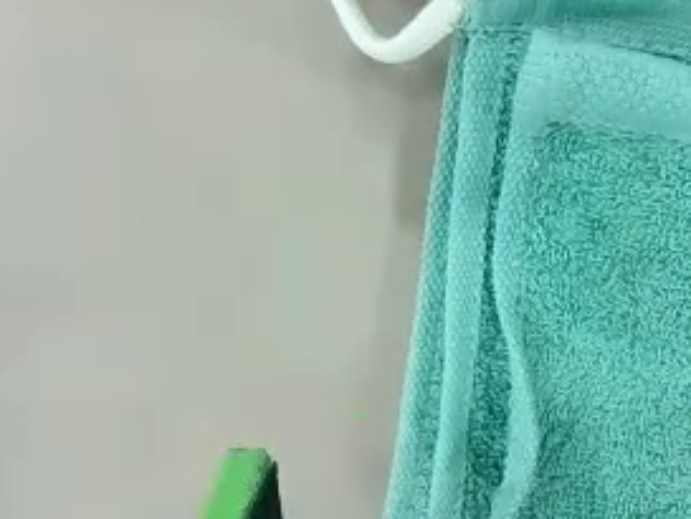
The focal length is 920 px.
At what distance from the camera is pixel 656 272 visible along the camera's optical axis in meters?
0.164

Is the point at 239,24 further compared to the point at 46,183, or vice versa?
the point at 46,183

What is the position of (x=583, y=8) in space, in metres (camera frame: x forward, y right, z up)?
(0.150, 0.040, 0.043)

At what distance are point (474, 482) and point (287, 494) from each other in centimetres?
6.9

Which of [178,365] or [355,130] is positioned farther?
[178,365]

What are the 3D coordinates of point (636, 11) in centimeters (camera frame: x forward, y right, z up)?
(14.8, 4.9, 4.3)

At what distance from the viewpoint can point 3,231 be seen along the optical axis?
232 millimetres

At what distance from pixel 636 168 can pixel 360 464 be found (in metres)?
0.113

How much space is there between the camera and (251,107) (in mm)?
194

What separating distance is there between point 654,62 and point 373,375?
0.338 feet

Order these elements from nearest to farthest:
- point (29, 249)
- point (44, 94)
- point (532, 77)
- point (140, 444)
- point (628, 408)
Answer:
point (532, 77), point (628, 408), point (44, 94), point (29, 249), point (140, 444)

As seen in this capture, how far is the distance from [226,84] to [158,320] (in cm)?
6.7

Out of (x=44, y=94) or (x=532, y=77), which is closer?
(x=532, y=77)

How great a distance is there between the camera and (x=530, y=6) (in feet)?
0.496

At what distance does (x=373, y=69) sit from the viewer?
181 millimetres

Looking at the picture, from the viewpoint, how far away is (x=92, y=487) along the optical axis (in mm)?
269

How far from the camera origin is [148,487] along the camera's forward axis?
0.261 m

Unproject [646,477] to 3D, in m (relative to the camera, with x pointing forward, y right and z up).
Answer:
(0.181, 0.061, -0.046)

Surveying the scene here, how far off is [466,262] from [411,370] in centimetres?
3.6

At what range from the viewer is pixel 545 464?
18.4 cm

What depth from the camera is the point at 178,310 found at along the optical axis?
0.739 feet

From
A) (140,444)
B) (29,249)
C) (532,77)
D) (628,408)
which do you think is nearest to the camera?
(532,77)

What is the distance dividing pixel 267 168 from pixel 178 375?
6.7 centimetres
